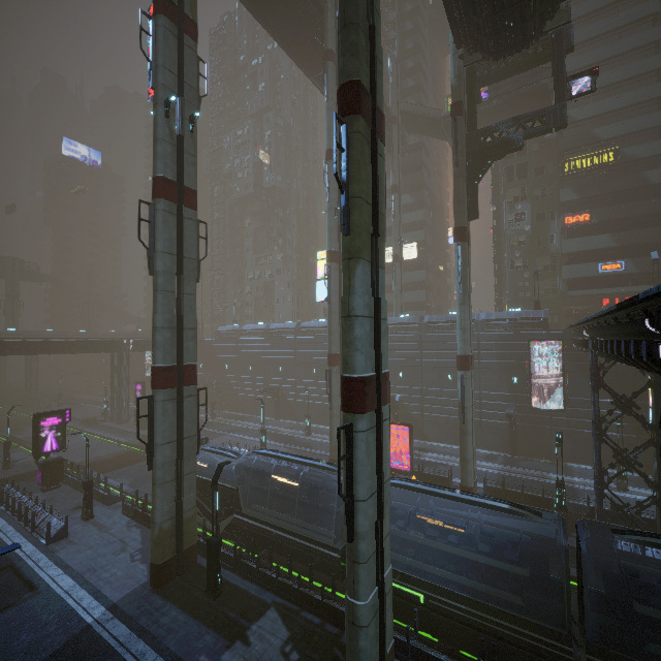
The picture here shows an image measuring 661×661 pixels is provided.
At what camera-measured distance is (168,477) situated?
1562 cm

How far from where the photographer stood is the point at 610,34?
3669 cm

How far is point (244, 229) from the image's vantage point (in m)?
73.2

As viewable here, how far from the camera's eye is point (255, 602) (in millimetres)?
14320

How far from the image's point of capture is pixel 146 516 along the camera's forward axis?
2041 centimetres

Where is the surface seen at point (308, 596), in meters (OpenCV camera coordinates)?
(-0.93, 11.13, 13.83)

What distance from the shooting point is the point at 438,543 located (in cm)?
1265

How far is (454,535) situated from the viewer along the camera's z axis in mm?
13734

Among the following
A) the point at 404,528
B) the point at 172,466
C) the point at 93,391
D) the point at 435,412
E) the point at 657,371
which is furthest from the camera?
the point at 93,391

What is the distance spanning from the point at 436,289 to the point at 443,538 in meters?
45.7

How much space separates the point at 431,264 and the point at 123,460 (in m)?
48.2

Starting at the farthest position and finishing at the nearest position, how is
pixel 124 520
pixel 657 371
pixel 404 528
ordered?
1. pixel 124 520
2. pixel 404 528
3. pixel 657 371

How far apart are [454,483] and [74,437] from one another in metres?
47.4

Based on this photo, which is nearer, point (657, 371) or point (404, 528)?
point (657, 371)

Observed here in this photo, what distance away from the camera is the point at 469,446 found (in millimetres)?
22703

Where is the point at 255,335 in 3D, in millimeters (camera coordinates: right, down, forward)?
(-11767, 730, 51938)

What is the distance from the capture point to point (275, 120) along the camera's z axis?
65250 mm

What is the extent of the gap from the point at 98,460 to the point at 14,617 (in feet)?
80.5

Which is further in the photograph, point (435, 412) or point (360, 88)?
point (435, 412)

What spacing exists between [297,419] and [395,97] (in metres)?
44.8

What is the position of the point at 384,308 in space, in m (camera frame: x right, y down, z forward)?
(1.85, -0.76, 11.27)

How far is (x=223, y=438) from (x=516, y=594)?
32.8m

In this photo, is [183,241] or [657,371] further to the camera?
[183,241]
